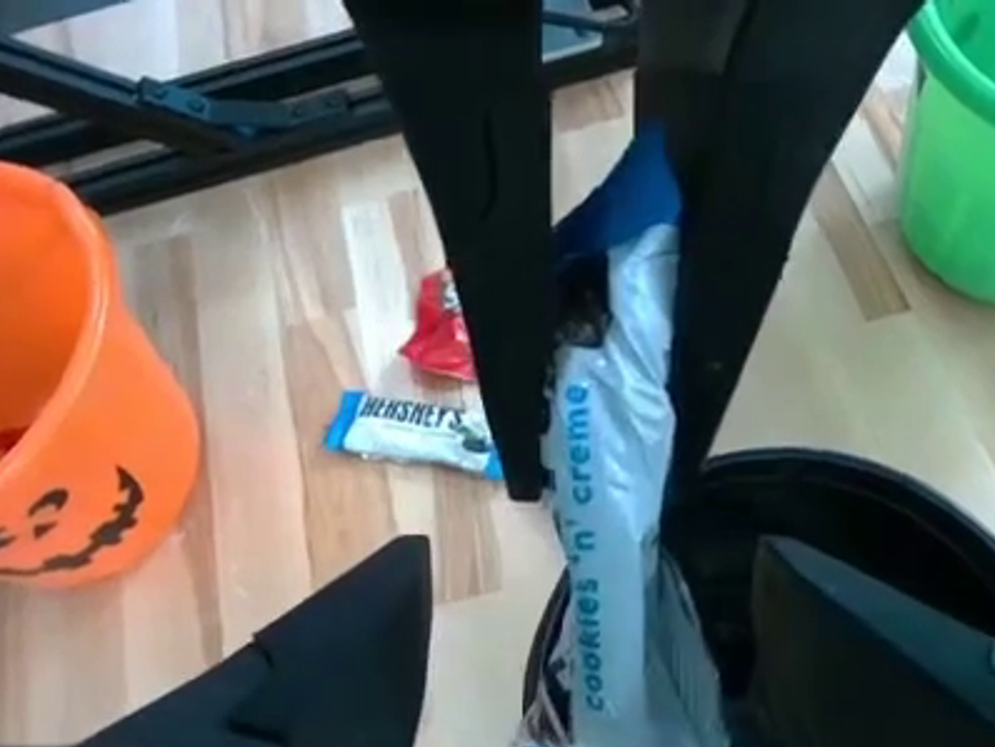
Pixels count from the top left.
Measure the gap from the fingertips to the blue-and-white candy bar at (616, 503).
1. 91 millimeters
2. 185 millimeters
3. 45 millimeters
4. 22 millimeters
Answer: 4.
